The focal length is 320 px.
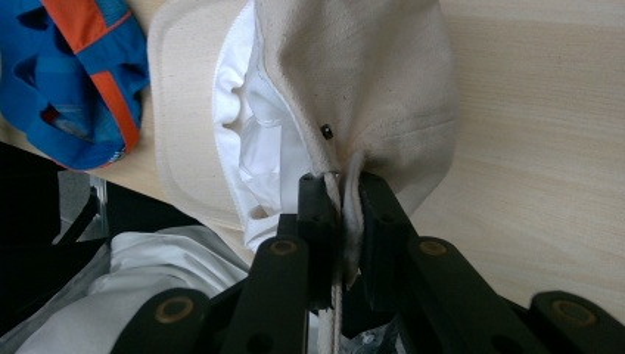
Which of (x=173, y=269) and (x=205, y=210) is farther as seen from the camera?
(x=173, y=269)

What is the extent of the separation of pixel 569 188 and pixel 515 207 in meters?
0.030

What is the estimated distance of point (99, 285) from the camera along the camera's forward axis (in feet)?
1.372

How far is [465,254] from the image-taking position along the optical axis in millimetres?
218

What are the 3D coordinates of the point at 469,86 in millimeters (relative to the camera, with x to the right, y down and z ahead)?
(95, -55, 193)

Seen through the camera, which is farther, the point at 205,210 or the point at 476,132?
the point at 205,210

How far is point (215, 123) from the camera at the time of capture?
265 millimetres

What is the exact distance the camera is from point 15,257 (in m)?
0.475

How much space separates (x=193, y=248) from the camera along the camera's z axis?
0.375 metres

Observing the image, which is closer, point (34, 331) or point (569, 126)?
point (569, 126)

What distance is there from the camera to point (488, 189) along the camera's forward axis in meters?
0.202

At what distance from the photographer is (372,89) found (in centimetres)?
11.1

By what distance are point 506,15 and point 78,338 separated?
451 millimetres

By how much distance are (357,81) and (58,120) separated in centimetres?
34.8

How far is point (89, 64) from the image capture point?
0.869 feet

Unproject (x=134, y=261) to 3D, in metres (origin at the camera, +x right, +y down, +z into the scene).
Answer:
(-0.230, 0.111, 0.415)

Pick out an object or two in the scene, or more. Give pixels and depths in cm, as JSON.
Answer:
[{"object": "white cap", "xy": [361, 81], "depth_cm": 10.7}]

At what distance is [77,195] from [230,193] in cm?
149.6
